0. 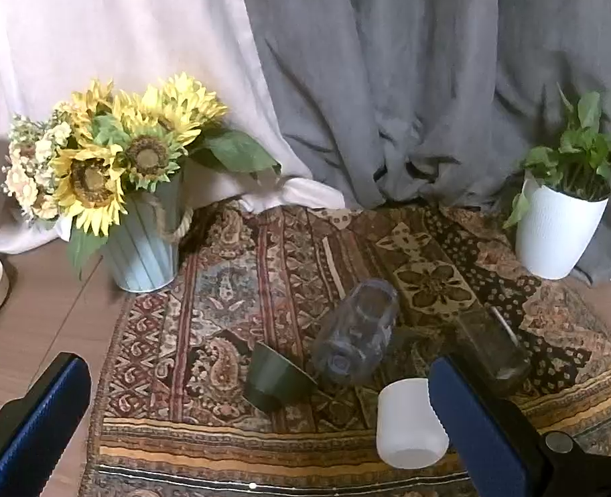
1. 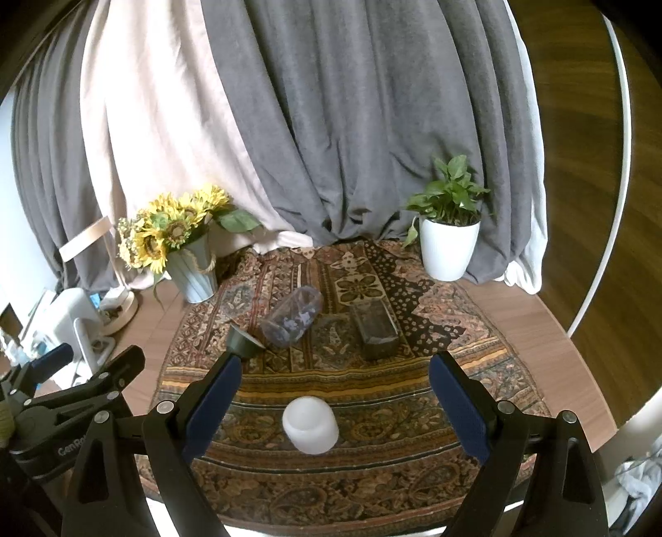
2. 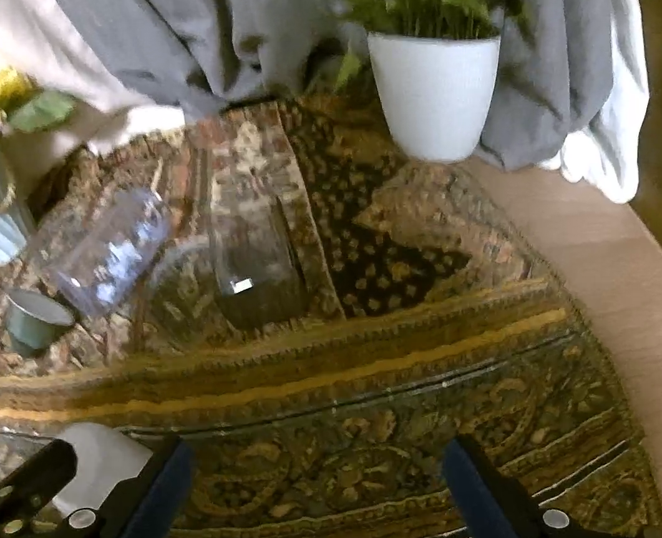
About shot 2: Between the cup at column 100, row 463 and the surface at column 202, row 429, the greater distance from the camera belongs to the surface at column 202, row 429.
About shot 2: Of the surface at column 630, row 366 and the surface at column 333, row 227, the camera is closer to the surface at column 630, row 366.
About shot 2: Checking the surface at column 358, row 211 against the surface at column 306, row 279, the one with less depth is the surface at column 306, row 279.
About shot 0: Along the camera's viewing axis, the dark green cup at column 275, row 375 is 0.360 m out.
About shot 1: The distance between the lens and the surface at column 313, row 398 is 0.293 m.
